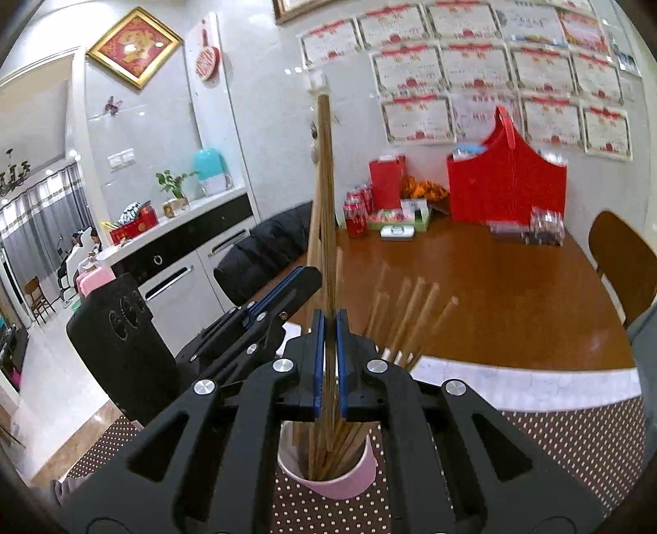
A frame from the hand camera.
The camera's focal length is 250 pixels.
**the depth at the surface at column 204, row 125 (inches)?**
52.1 inches.

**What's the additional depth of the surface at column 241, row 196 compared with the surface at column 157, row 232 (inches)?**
16.4 inches.

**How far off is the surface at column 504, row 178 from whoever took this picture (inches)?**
23.4 inches.

